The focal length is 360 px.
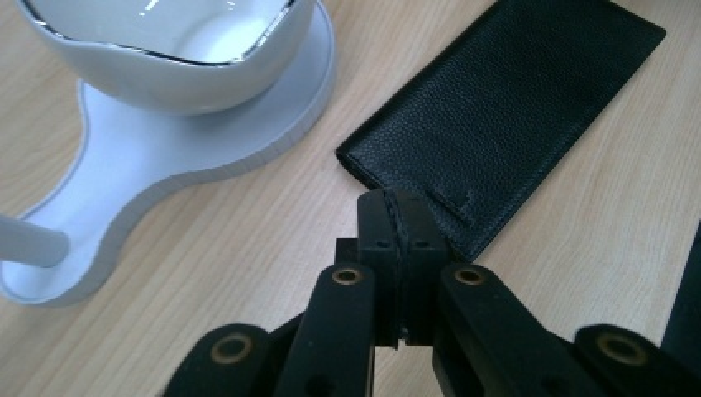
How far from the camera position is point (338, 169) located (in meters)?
0.212

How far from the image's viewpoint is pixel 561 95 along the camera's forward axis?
0.675ft

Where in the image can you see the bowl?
(174,50)

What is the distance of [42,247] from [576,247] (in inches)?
10.73

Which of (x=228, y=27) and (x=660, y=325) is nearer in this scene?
(x=660, y=325)

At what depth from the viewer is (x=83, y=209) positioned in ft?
0.655

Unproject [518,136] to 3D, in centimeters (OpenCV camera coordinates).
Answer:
(9.2, -3.4, 19.7)

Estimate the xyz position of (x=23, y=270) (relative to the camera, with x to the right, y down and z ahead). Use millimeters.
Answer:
(-174, 38, 189)

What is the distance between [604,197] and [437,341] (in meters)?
0.170

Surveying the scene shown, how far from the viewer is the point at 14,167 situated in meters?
0.227

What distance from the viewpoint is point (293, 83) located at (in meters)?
0.219

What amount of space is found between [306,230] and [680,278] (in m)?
0.192

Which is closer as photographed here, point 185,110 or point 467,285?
point 467,285

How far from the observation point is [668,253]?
18.3 centimetres

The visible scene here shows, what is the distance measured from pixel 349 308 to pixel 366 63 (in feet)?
0.673

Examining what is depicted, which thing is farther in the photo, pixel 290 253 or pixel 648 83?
pixel 648 83

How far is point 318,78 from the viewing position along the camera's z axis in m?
0.219

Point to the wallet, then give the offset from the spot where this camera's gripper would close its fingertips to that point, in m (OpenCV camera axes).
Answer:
(503, 106), offset (0.077, -0.060, 0.090)

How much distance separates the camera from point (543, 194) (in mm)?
198
